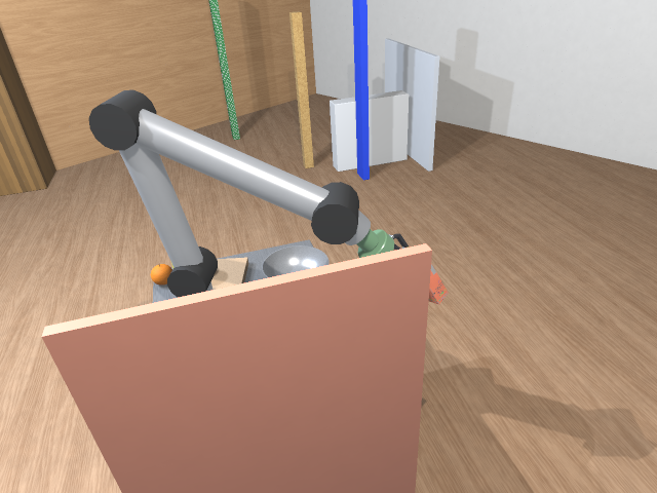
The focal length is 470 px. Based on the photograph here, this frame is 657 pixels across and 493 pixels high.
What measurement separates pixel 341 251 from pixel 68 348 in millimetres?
2094

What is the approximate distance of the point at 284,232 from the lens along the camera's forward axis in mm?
2862

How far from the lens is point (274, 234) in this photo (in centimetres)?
284.9

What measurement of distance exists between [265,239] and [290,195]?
1.890 m

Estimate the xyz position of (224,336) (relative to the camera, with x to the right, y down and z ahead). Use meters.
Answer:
(-0.146, 0.126, 0.662)

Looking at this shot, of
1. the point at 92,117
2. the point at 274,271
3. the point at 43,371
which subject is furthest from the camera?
the point at 43,371

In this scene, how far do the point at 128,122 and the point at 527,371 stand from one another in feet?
5.445

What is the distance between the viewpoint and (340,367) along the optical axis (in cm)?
76.1

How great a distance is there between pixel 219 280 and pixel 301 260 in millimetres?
252

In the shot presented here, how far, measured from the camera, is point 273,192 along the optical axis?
36.98 inches

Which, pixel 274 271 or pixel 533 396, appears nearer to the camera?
pixel 274 271

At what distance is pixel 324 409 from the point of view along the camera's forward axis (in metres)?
0.802

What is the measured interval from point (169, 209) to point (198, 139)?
7.30 inches

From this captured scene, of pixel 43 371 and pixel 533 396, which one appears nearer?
pixel 533 396

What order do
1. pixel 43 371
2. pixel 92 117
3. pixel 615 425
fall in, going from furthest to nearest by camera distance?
pixel 43 371 → pixel 615 425 → pixel 92 117

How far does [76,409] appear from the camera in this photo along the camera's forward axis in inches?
71.43

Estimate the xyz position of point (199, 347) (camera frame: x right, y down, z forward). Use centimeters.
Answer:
(-18.0, 14.1, 65.9)

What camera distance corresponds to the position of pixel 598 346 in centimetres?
193.1

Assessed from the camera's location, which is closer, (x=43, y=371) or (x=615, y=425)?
(x=615, y=425)

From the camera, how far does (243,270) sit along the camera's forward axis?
4.629 ft

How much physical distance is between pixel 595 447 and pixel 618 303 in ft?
2.750

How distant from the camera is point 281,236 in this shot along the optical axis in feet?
9.262

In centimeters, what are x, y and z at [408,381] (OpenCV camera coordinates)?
(14.0, 23.7, 82.9)
